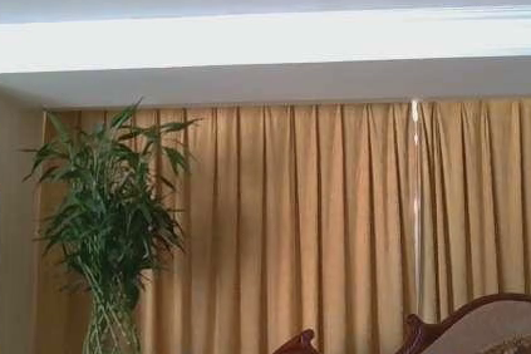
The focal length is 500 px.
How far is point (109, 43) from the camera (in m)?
2.58
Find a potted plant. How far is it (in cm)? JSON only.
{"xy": [113, 227], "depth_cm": 248.9}
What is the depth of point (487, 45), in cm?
247.5
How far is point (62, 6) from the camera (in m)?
2.40
